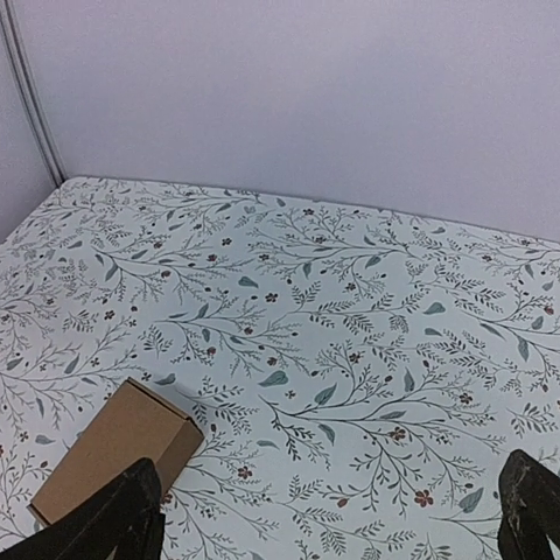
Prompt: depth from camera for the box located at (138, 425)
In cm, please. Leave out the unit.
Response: 34.1

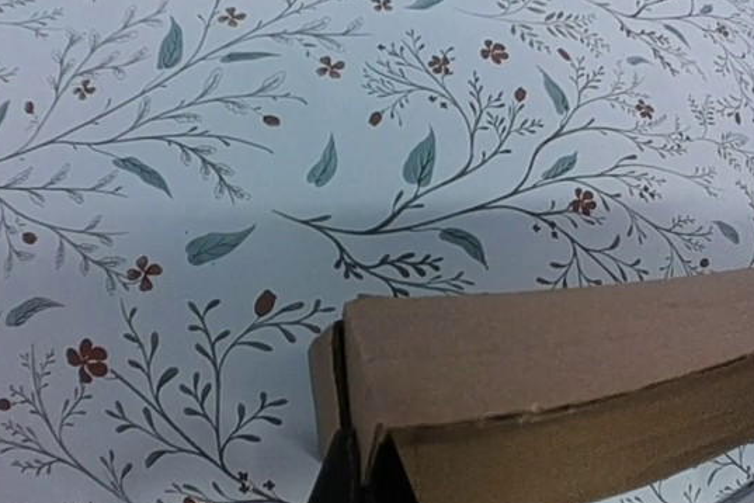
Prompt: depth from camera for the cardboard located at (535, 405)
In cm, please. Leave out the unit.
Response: 7.1

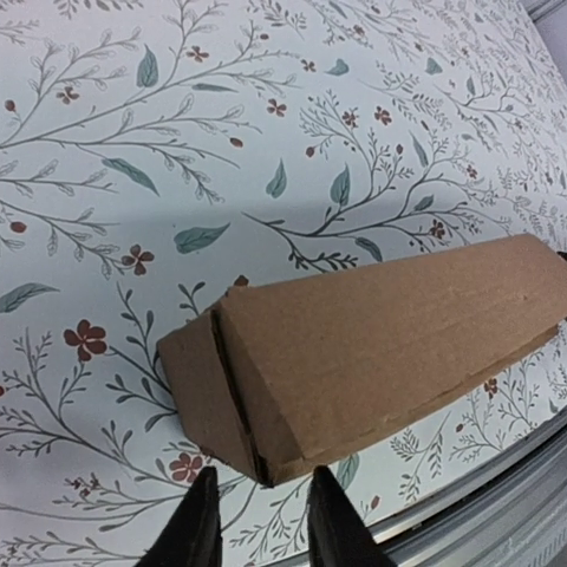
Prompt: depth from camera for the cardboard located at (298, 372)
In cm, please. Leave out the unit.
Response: 9.6

